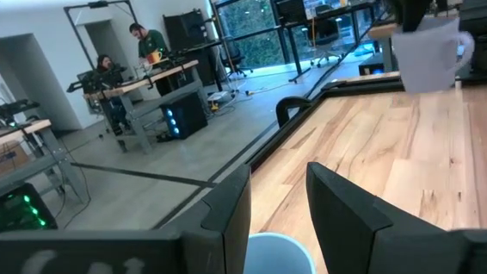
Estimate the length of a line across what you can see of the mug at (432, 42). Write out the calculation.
Real span ≈ 12.0 cm
Edge pixels: (426, 17), (445, 89)
Apparent span = √((445 − 426)² + (89 − 17)²) = 74 px
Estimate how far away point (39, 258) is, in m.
0.037
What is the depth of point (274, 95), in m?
4.316
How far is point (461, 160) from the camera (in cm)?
38.6
